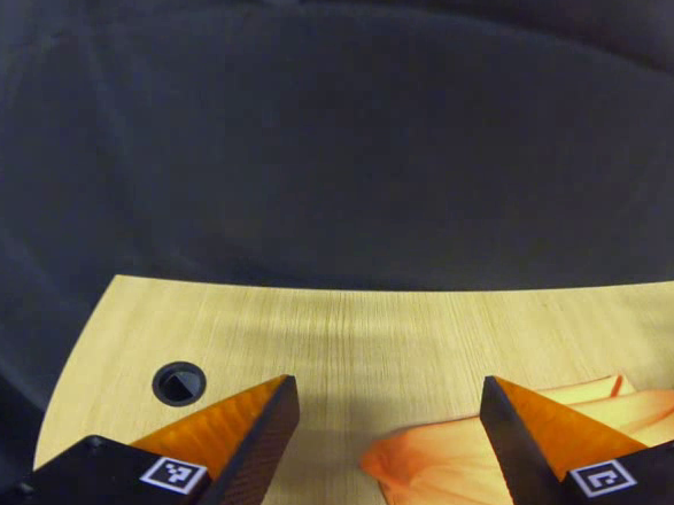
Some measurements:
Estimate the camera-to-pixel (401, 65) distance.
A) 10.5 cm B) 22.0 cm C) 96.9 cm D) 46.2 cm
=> B
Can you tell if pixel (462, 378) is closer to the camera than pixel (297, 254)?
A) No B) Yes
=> B
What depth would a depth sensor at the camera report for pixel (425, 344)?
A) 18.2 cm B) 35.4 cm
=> B
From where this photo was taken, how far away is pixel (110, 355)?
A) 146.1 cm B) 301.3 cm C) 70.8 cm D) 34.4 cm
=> D
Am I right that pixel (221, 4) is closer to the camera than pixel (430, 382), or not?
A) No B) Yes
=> B
